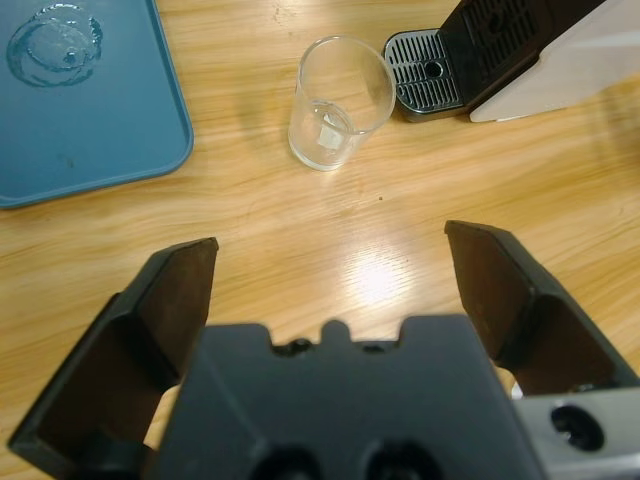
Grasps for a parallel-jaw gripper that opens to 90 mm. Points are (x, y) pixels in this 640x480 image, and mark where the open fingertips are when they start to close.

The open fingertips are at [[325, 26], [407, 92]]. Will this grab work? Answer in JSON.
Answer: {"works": false, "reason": "slips"}

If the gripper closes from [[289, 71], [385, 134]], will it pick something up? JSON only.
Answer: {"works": true}

